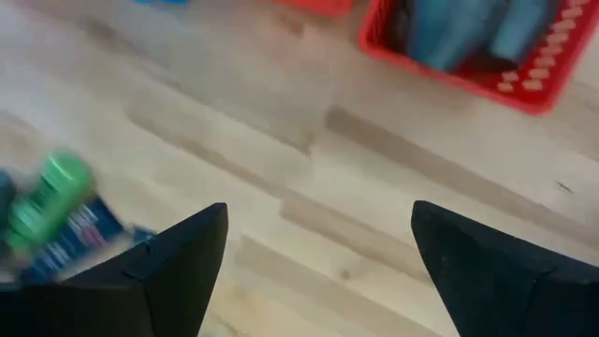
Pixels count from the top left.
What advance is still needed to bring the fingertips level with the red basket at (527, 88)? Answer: 3.6 in
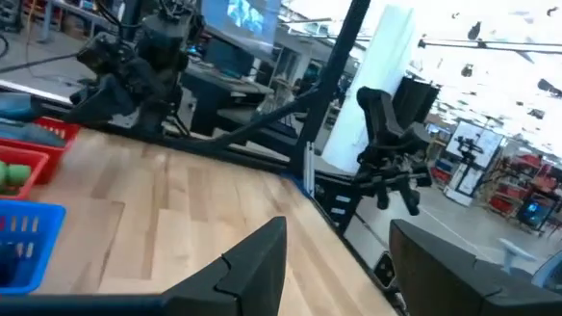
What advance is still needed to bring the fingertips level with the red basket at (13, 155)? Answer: 9.0 in
